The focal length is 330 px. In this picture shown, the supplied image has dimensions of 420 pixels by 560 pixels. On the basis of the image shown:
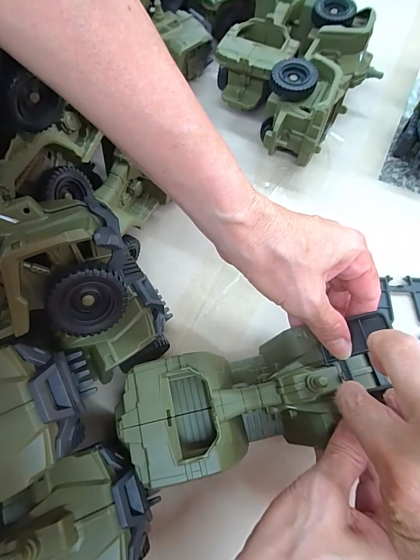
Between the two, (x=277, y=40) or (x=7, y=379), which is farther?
(x=277, y=40)

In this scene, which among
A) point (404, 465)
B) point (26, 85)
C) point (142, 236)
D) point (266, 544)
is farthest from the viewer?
point (142, 236)

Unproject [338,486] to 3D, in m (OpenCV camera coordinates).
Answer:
(0.064, 0.104, 0.172)

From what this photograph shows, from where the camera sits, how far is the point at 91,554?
19.5cm

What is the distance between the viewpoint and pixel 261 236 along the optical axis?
0.586 feet

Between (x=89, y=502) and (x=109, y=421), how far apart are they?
0.269ft

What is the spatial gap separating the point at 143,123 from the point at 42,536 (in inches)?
9.17

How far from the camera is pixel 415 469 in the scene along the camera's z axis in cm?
13.1

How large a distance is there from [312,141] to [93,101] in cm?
24.3

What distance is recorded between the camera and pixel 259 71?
1.131 feet

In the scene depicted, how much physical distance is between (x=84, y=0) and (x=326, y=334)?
210mm

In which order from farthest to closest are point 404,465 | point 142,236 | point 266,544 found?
point 142,236, point 266,544, point 404,465

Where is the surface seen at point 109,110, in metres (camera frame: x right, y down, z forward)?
(-0.047, -0.079, 0.150)

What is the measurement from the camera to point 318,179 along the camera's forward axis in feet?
1.214

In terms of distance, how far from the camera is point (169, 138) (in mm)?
155

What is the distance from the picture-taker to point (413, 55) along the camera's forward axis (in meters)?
0.431

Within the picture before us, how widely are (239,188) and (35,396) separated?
0.515ft

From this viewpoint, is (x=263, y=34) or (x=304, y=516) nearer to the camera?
(x=304, y=516)

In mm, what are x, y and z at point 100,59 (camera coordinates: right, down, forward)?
(-47, -95, 137)

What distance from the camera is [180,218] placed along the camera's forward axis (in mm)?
354

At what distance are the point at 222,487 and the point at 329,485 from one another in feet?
0.409

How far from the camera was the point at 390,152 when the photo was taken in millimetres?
382

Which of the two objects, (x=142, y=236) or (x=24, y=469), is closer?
(x=24, y=469)
